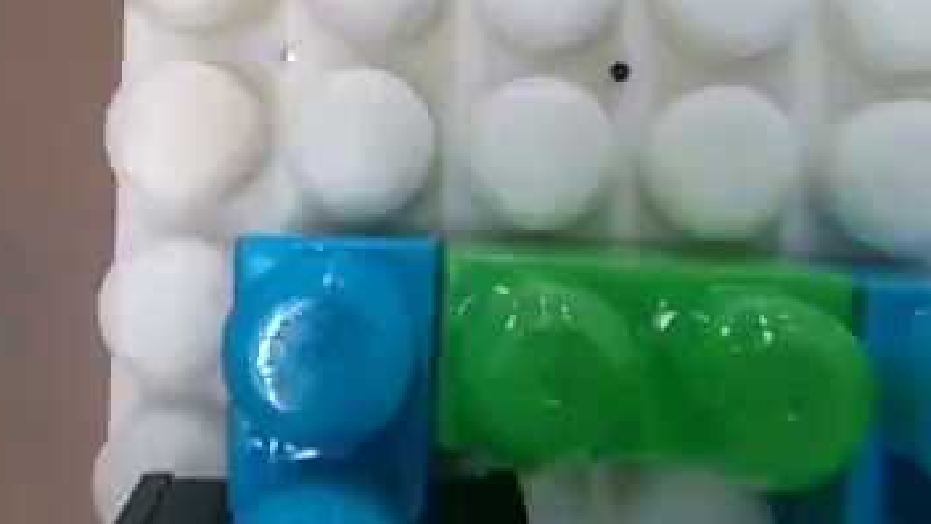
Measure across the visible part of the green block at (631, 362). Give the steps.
True span ~ 6.0 cm
Edges: (437, 345), (874, 385)
Apparent span = sqrt((874 - 437)**2 + (385 - 345)**2) = 439 px
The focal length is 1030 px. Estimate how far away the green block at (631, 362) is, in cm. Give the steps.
Distance from the camera = focal length * true span / apparent span = 1030 * 6.0 / 439 = 14.1 cm
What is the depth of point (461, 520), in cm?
13.2
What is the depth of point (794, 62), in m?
0.179
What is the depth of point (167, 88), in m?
0.178
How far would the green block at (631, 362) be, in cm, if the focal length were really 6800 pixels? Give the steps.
Distance from the camera = focal length * true span / apparent span = 6800 * 6.0 / 439 = 92.9 cm
